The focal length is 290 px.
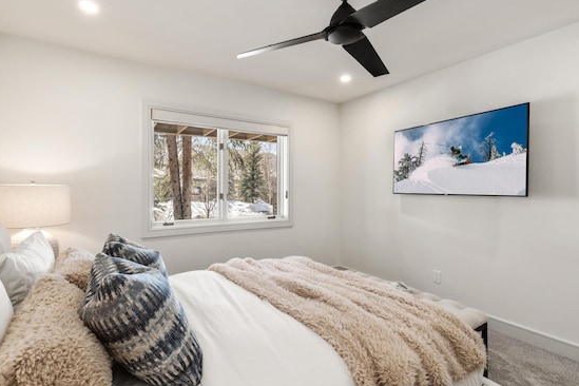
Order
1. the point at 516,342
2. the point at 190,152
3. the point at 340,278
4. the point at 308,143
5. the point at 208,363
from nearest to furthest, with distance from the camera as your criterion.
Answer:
the point at 208,363
the point at 340,278
the point at 516,342
the point at 190,152
the point at 308,143

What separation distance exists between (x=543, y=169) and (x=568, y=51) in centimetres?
91

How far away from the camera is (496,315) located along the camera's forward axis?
2.72m

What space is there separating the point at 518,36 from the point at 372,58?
1378mm

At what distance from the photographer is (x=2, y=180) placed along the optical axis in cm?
236

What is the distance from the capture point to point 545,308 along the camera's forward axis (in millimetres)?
2436

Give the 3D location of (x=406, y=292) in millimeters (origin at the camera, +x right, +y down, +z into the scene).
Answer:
(765, 653, 1951)

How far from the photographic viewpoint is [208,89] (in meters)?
3.30

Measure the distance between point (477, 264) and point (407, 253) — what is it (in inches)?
28.9

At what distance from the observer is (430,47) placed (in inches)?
105

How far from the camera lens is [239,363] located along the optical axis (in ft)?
3.57

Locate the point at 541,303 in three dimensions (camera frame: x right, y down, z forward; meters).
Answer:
(2.05, 0.90, 2.46)

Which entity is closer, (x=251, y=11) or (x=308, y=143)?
(x=251, y=11)

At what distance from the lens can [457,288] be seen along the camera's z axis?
2986mm

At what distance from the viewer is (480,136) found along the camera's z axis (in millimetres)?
2691

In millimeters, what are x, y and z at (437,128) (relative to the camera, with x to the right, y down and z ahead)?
(1508, -665, 3056)

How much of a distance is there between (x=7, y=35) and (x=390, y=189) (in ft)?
13.2

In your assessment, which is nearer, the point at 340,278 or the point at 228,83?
the point at 340,278

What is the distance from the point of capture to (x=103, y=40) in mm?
2470

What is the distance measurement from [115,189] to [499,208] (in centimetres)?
358

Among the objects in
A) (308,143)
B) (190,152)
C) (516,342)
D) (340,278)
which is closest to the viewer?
(340,278)

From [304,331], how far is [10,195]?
225 centimetres

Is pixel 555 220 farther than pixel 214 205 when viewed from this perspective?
No
